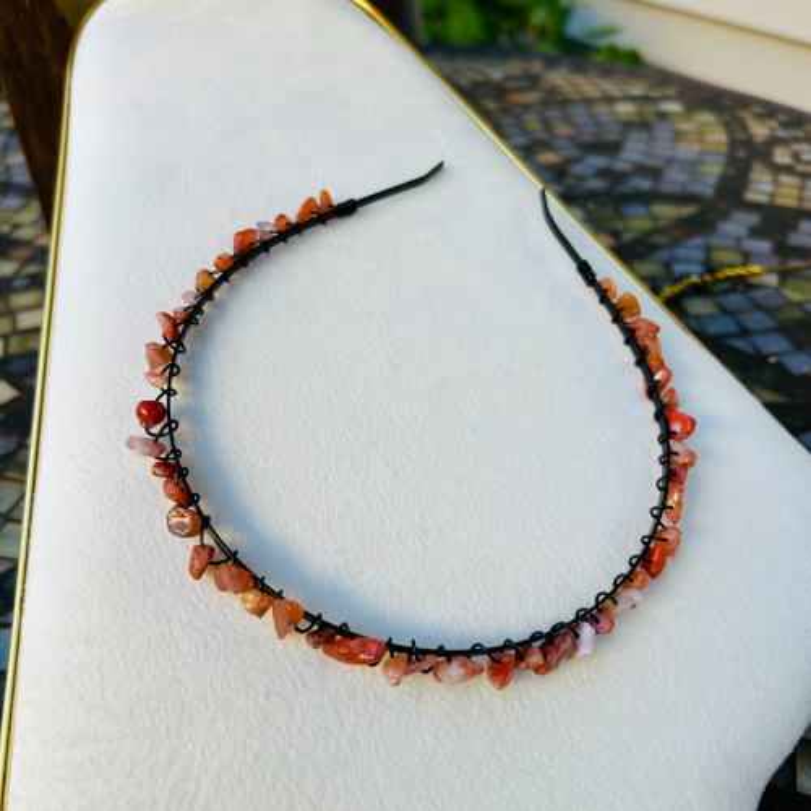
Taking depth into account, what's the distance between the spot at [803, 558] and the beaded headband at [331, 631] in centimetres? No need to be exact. 13 centimeters
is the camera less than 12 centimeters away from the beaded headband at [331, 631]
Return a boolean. false
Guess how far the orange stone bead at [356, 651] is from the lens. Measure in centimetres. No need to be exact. About 28 centimeters from the camera.
